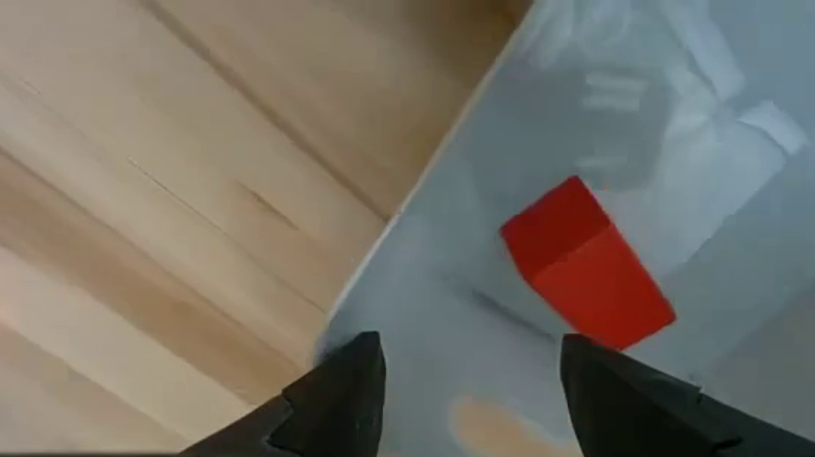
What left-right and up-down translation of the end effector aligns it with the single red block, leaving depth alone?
Translate 1.3 in right and 0.4 in up.
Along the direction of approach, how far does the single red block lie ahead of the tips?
The single red block: 1.3 in.
